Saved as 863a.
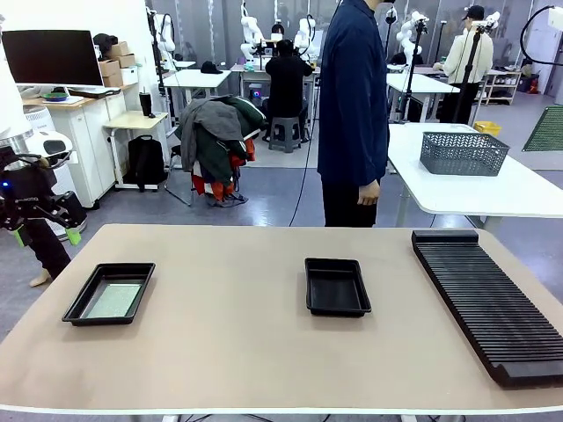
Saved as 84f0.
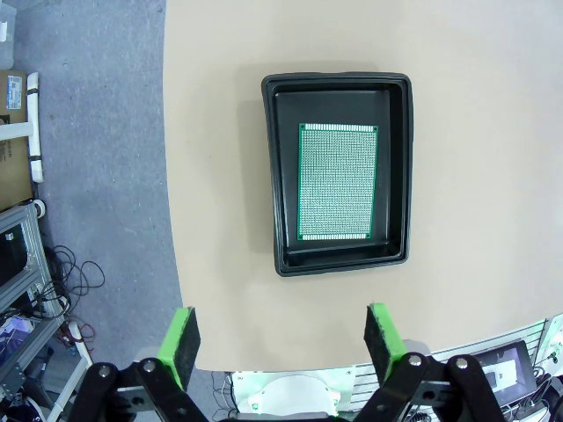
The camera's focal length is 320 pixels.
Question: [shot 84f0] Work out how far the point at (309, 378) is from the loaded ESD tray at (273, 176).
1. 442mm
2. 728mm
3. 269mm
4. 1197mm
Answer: 1

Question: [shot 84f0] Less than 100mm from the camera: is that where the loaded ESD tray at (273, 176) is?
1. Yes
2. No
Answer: 2

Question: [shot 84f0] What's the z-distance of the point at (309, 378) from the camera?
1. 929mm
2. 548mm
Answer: 2

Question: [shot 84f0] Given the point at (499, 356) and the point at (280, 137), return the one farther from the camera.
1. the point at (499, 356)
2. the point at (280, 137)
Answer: 1

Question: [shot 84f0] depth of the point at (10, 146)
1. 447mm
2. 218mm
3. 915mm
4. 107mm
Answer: 3

